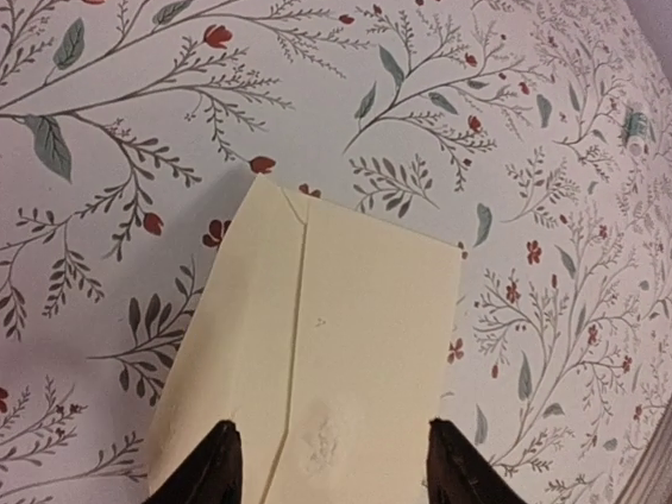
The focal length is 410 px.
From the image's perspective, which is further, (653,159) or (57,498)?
(653,159)

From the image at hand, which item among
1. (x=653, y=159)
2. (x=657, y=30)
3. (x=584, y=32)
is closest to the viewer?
(x=584, y=32)

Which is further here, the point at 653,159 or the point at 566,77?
the point at 653,159

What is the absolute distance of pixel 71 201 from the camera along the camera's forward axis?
0.482 feet

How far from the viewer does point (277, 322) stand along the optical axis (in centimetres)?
17.7

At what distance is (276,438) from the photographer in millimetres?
169

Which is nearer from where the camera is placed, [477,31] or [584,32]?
[477,31]

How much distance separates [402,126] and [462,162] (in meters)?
0.04

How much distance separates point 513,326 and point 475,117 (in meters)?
0.14

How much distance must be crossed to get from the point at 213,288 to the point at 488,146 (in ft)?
0.62

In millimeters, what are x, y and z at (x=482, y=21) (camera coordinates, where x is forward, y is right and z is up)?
(267, 115, 178)

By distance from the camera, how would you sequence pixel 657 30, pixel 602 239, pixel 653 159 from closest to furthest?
pixel 602 239, pixel 653 159, pixel 657 30

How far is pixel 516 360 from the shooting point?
23.2cm

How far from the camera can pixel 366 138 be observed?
0.21 meters

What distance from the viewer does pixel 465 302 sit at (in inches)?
8.67

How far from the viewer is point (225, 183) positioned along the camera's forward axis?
6.90 inches

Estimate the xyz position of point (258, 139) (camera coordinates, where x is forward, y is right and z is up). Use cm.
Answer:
(18.4, -3.7, 5.3)

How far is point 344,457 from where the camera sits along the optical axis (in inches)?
7.09

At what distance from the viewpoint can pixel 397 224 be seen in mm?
209

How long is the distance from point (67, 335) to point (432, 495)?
14.6cm

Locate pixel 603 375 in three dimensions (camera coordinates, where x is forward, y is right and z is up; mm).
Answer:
(273, 218, -103)

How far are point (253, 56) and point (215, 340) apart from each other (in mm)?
140

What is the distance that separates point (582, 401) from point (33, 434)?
0.34 m
